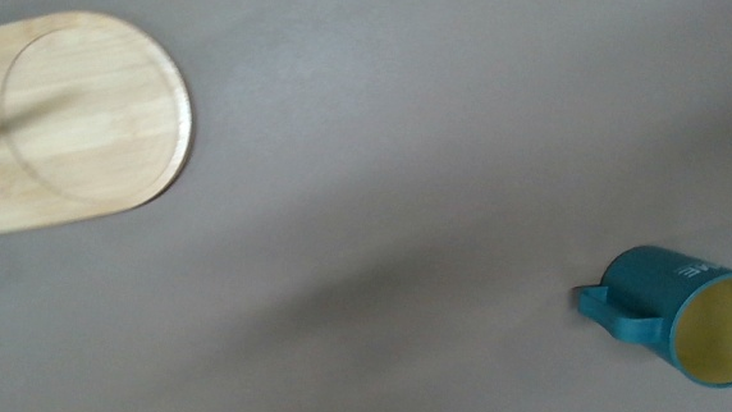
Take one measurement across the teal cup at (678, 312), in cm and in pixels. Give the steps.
True span ≈ 7.5 cm
Opposite edges: (665, 359), (694, 258)
Apparent span = √((694 − 665)² + (359 − 258)²) = 105 px
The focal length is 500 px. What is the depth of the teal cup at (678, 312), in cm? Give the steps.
Distance = focal length × true span / apparent span = 500 × 7.5 / 105 = 35.7 cm
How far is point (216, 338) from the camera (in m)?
0.394
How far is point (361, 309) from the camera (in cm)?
39.8
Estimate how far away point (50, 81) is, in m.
0.337
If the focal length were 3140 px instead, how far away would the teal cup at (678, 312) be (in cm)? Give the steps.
Distance = focal length × true span / apparent span = 3140 × 7.5 / 105 = 224.3 cm
